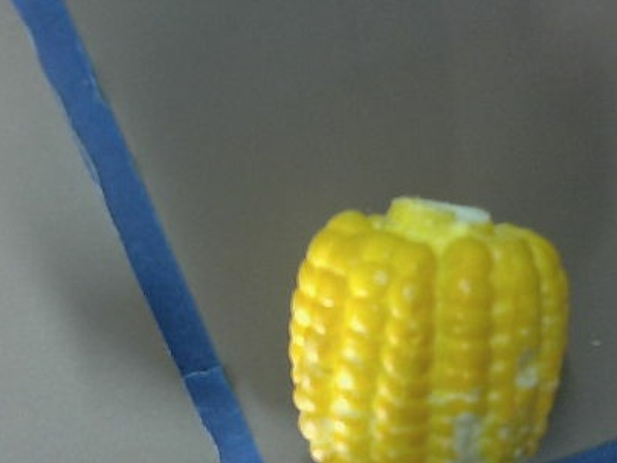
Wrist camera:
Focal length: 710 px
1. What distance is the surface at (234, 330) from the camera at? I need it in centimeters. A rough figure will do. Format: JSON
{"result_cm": 17}
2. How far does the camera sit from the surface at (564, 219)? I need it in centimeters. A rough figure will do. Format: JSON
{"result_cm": 17}
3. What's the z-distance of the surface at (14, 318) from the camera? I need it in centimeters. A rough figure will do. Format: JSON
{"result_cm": 17}
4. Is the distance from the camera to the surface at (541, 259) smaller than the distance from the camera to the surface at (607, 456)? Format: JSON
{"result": true}
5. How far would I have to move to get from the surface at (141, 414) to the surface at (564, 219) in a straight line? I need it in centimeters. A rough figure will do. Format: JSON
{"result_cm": 11}
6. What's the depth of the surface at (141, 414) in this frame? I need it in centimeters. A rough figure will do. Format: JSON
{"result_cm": 18}
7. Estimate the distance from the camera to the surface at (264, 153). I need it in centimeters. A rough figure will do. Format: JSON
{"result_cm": 16}
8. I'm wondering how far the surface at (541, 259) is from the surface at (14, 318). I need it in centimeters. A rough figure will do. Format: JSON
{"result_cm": 12}
